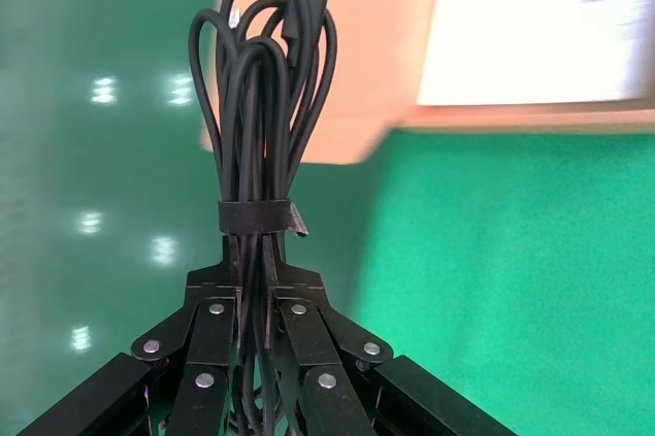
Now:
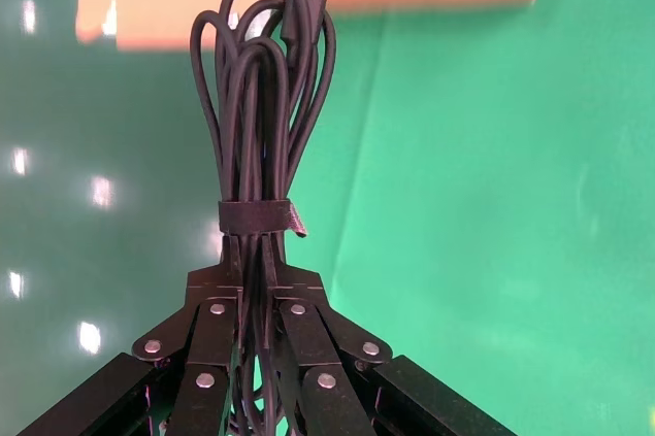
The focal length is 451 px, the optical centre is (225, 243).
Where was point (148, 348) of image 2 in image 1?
on the gripper
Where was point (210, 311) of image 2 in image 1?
on the gripper
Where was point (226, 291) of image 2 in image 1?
on the gripper
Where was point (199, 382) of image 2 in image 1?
on the gripper
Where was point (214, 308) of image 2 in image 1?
on the gripper
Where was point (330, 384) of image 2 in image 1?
on the gripper
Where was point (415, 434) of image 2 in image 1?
on the gripper
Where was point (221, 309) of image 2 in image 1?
on the gripper
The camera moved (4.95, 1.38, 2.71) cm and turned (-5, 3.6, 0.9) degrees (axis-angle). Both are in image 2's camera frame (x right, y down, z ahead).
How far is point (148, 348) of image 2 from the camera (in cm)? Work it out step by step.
Match in image 1: it moves with the camera, so can't triangulate
Estimated depth ≈ 11.0 cm
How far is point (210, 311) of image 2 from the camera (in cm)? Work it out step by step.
Match in image 1: it moves with the camera, so can't triangulate
Estimated depth ≈ 12.4 cm
